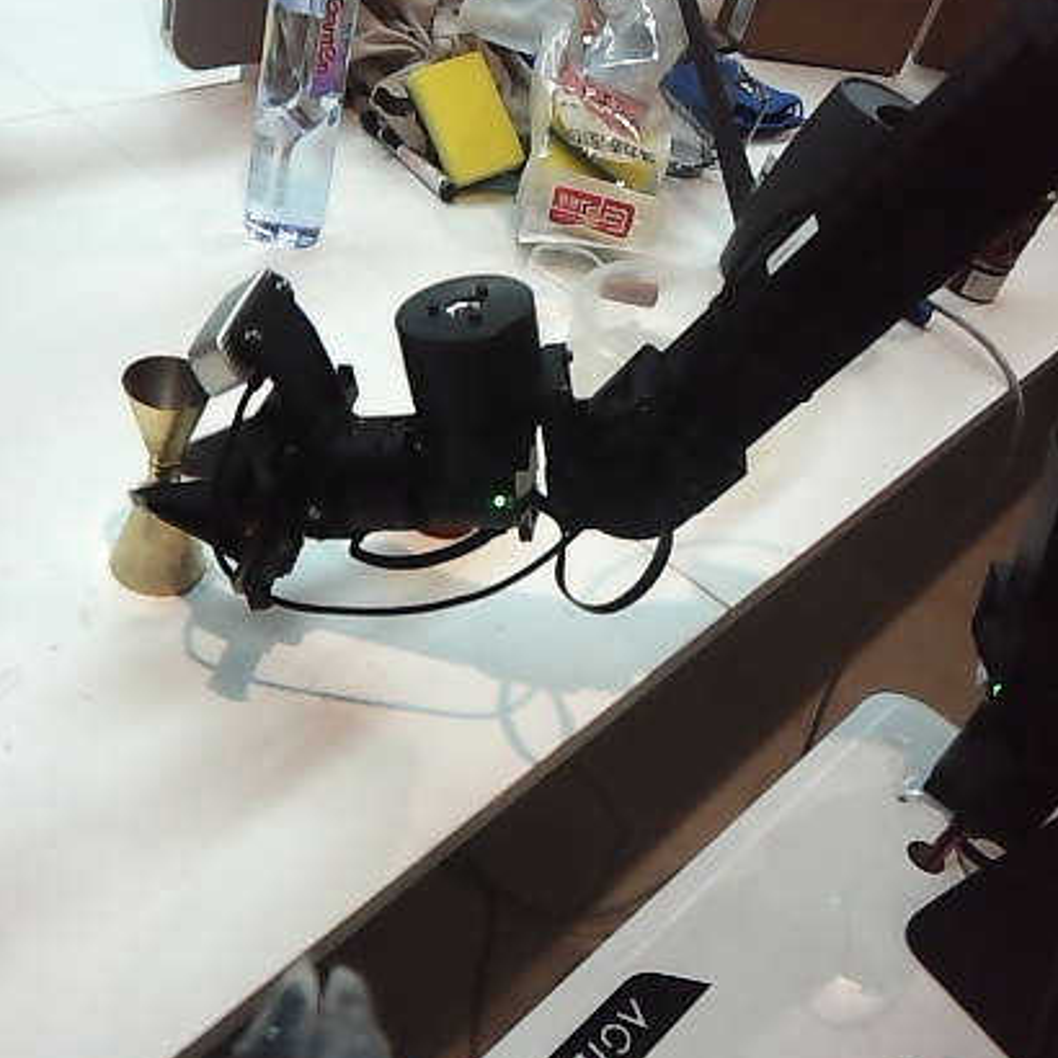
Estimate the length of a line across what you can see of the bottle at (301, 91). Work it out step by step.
Physical size: about 6.1 cm
Opposite edges: (258, 85), (343, 97)
Size in pixels = sqrt((343 - 258)^2 + (97 - 85)^2) = 86 px
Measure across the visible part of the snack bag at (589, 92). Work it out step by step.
Physical size: about 11.2 cm
Opposite edges: (532, 85), (668, 104)
Size in pixels = sqrt((668 - 532)^2 + (104 - 85)^2) = 137 px
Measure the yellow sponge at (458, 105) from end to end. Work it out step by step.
Physical size: about 10.4 cm
Opposite edges: (440, 62), (489, 175)
Size in pixels = sqrt((489 - 440)^2 + (175 - 62)^2) = 123 px
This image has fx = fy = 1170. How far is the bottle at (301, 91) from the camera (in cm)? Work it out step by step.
Distance = focal length * physical size / size in pixels = 1170 * 6.1 / 86 = 83.0 cm
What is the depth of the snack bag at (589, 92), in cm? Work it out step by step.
Distance = focal length * physical size / size in pixels = 1170 * 11.2 / 137 = 95.6 cm
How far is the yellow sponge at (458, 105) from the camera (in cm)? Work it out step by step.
Distance = focal length * physical size / size in pixels = 1170 * 10.4 / 123 = 98.9 cm
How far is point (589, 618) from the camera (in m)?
0.69
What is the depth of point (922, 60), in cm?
153.7
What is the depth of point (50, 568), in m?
0.63
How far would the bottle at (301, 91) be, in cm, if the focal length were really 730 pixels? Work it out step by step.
Distance = focal length * physical size / size in pixels = 730 * 6.1 / 86 = 51.8 cm
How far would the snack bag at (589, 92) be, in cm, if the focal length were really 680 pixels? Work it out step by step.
Distance = focal length * physical size / size in pixels = 680 * 11.2 / 137 = 55.6 cm
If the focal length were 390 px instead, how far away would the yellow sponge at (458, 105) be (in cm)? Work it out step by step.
Distance = focal length * physical size / size in pixels = 390 * 10.4 / 123 = 33.0 cm
